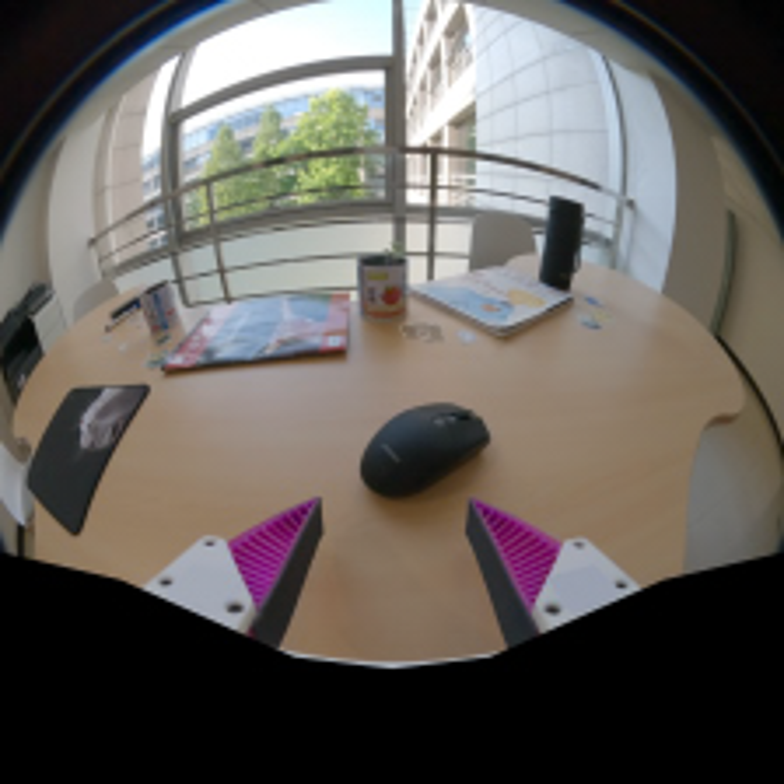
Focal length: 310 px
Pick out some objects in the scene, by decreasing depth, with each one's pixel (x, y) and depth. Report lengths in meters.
white chair: [495, 236], 1.186 m
black cylindrical speaker: [565, 218], 0.486 m
magazine: [498, 299], 0.482 m
small can: [159, 302], 0.424 m
magazine: [271, 327], 0.421 m
small can: [379, 278], 0.394 m
black computer mouse: [418, 446], 0.215 m

